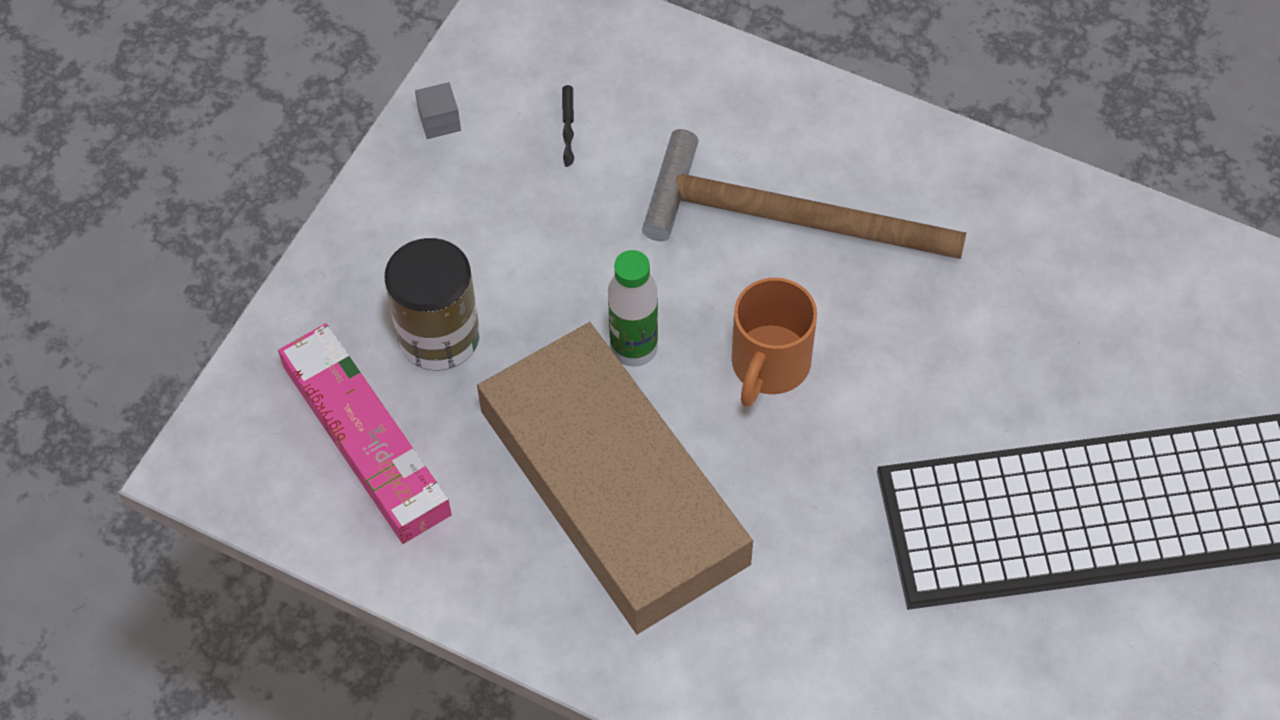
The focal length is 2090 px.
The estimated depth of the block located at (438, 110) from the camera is 2.0 metres.
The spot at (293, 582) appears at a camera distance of 1.8 metres.
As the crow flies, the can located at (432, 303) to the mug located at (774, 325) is 0.3 metres.
